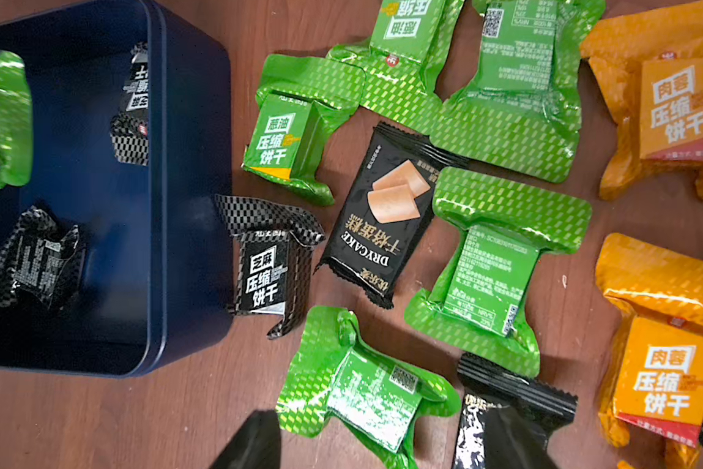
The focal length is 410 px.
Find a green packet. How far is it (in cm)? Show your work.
Position in the image: (516, 221)
Edges: (464, 349), (519, 183)
Span in the image = √((519 - 464)² + (349 - 183)²) = 175 px
Real span ≈ 7.6 cm
Depth = focal length × real span / span in the image = 410 × 7.6 / 175 = 17.8 cm
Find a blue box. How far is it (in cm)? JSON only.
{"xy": [165, 267], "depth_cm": 20.2}
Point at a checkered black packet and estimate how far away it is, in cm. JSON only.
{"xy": [279, 234], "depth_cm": 22.2}
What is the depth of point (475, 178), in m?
0.20
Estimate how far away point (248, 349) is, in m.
0.25
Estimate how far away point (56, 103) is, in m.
0.30
